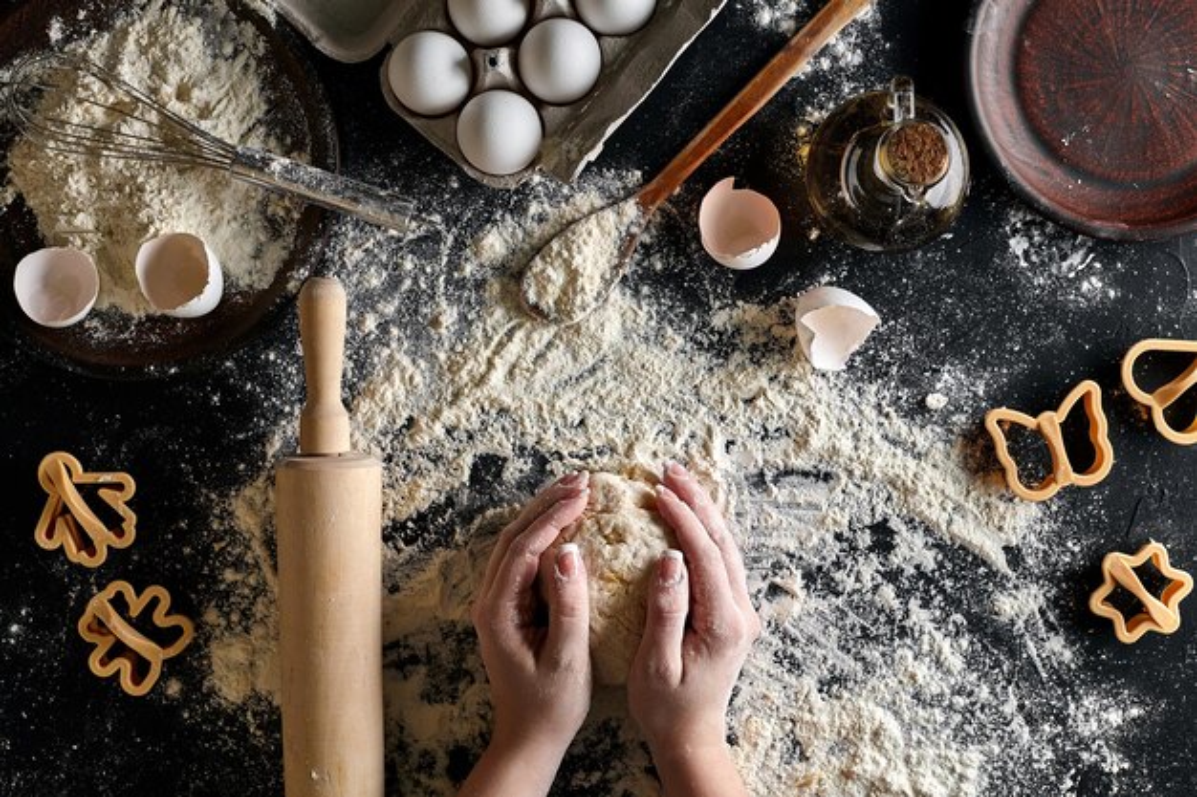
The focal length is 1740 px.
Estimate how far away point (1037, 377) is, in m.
0.93
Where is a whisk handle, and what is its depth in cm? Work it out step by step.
Location: (326, 190)
Edges: (234, 159), (435, 222)
Span in pixels = √((435 − 234)² + (222 − 159)²) = 211 px
Physical span ≈ 10.8 cm
Depth = focal length × physical span / span in pixels = 1740 × 10.8 / 211 = 89.1 cm
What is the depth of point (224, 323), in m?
0.92
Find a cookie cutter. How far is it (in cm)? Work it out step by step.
Location: (1056, 444)
Edges: (999, 461), (1108, 427)
Span in pixels = √((1108 − 999)² + (461 − 427)²) = 114 px
Physical span ≈ 6.0 cm
Depth = focal length × physical span / span in pixels = 1740 × 6.0 / 114 = 91.6 cm
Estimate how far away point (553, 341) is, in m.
0.93
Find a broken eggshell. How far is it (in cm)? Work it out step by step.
Location: (739, 226)
Edges: (710, 190), (765, 258)
Span in pixels = √((765 − 710)² + (258 − 190)²) = 87 px
Physical span ≈ 4.7 cm
Depth = focal length × physical span / span in pixels = 1740 × 4.7 / 87 = 94.0 cm
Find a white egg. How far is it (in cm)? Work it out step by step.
Location: (500, 132)
Edges: (461, 113), (538, 151)
Span in pixels = √((538 − 461)² + (151 − 113)²) = 86 px
Physical span ≈ 4.3 cm
Depth = focal length × physical span / span in pixels = 1740 × 4.3 / 86 = 87.0 cm
